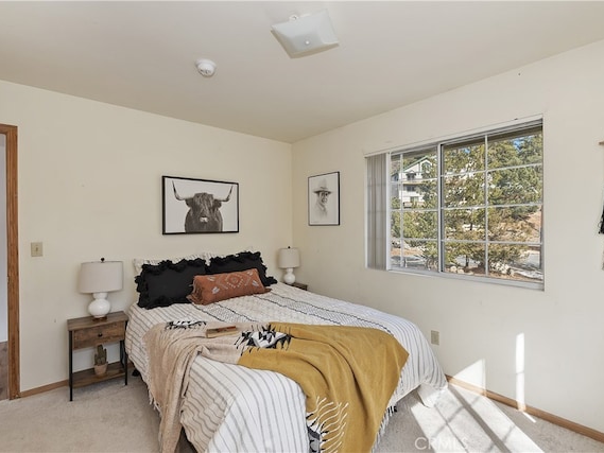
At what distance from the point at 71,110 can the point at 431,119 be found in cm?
313

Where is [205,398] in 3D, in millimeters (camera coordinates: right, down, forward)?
(-455, 810, 1507)

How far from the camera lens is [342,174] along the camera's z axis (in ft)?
11.9

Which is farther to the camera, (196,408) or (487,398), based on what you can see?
(487,398)

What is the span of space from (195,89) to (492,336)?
10.0 ft

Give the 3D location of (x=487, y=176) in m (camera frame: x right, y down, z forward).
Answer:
(1.50, -0.40, 2.56)

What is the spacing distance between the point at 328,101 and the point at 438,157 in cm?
111

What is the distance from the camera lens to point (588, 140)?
2006 mm

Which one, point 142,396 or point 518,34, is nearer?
point 518,34

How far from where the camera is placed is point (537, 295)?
223 cm

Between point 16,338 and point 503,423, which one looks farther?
point 16,338

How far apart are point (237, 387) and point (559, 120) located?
2560 mm

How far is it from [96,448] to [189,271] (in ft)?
4.82

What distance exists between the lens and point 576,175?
2057 millimetres

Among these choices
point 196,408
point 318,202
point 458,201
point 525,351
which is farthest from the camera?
point 318,202

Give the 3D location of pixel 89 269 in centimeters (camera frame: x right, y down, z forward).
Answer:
(-172, 35, 260)

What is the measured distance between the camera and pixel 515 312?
233cm

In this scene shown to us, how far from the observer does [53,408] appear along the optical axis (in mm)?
2357

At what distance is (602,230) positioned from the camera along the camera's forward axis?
195 cm

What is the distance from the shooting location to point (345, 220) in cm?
360

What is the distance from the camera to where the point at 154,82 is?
2.49 metres

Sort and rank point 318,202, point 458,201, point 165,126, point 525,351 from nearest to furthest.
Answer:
point 525,351
point 458,201
point 165,126
point 318,202

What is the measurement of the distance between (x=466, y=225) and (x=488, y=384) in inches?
49.5
